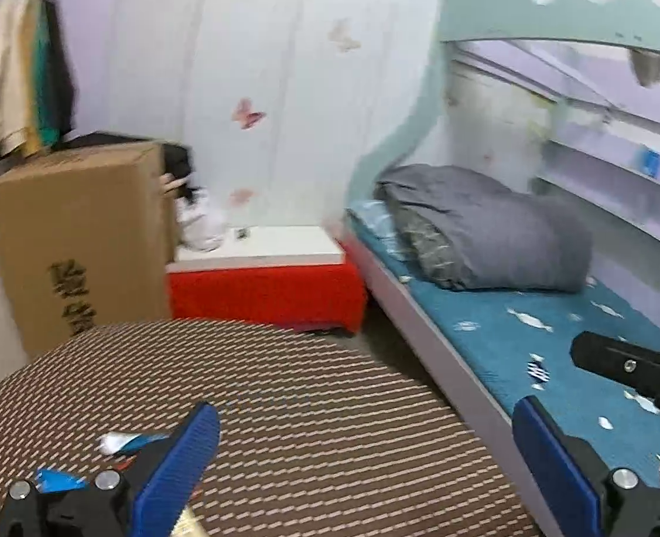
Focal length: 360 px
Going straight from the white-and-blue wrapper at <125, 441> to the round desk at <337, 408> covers 8.1in.
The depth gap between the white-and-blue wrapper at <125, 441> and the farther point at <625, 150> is 40.9in.
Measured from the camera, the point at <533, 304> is 46.8in away.
